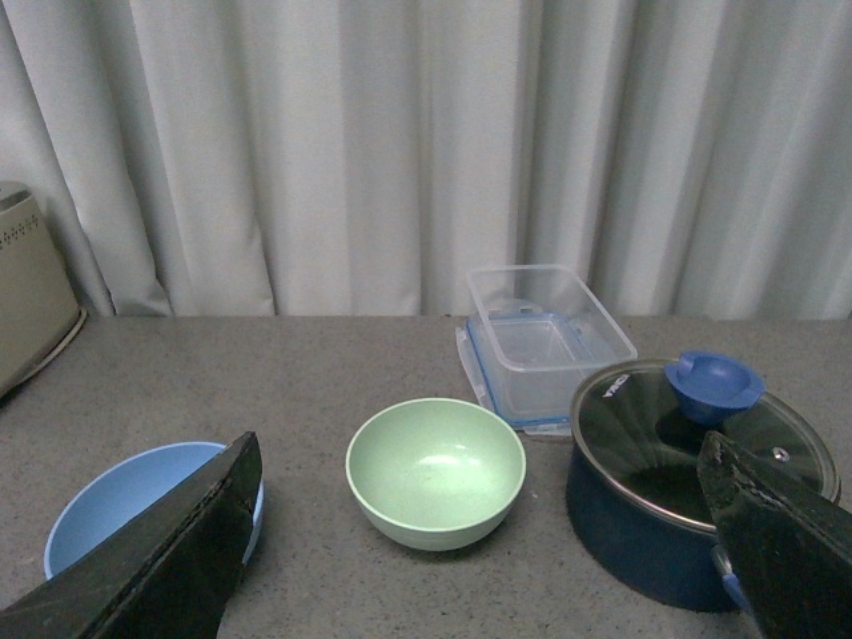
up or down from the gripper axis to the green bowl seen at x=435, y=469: down
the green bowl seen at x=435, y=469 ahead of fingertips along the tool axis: 250 mm
